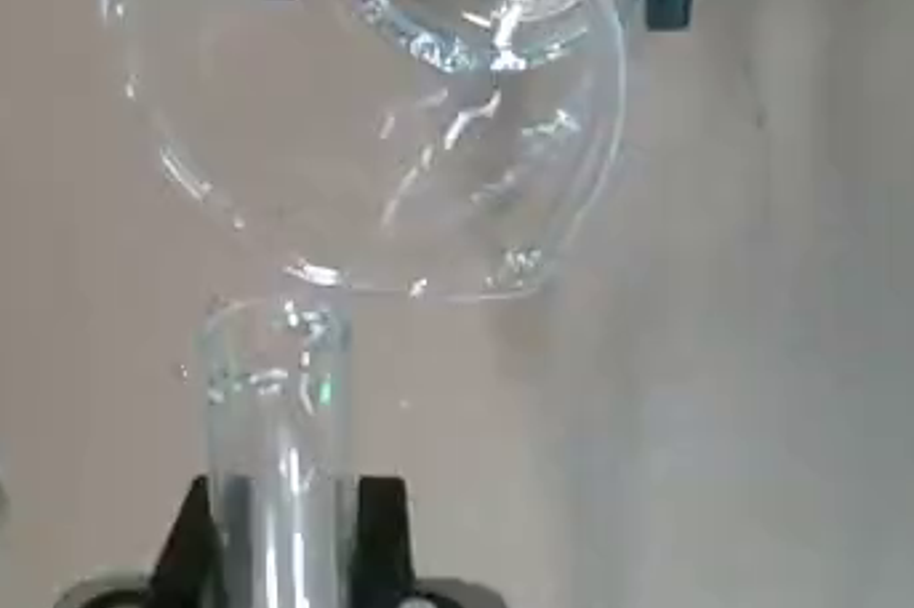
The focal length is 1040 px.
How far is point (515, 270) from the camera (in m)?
0.238
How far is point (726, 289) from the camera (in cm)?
25.5
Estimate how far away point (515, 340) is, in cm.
28.1
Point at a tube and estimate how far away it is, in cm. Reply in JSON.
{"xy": [273, 353], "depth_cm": 12.6}
